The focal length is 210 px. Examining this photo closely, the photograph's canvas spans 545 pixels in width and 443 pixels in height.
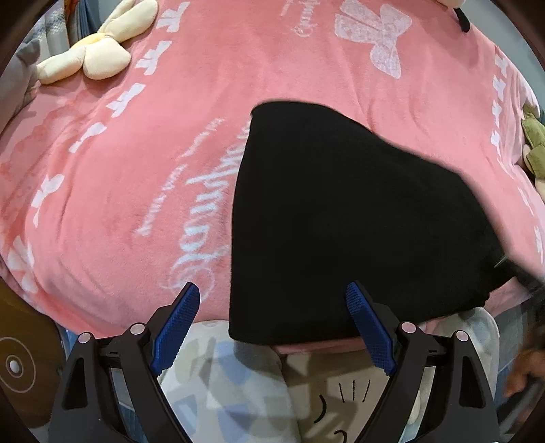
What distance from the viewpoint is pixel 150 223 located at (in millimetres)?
192

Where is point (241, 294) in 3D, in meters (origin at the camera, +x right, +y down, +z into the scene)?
(-0.021, 0.042, 0.131)

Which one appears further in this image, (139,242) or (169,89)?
(169,89)

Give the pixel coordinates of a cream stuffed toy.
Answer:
(99, 44)

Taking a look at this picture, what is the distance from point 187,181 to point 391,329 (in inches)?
8.71

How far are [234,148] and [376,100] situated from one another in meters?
0.375

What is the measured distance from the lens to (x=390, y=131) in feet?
1.147

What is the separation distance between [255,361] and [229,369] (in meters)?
0.027

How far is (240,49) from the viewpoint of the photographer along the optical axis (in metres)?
0.343

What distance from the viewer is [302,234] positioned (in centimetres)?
14.1

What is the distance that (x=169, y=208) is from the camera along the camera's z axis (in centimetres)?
19.8

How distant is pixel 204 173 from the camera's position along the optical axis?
0.218m

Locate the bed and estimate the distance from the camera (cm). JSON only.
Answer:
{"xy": [143, 163], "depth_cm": 23.0}

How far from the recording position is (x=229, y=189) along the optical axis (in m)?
0.207

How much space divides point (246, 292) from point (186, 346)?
0.291 ft

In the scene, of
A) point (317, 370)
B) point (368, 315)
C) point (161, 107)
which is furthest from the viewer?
point (161, 107)

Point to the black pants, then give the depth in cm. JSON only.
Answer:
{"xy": [340, 222], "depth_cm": 14.3}

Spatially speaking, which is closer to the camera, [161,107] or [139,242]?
[139,242]

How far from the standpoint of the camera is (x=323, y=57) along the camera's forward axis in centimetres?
36.2

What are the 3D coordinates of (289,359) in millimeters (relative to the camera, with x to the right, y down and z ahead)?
(17, 141, 199)
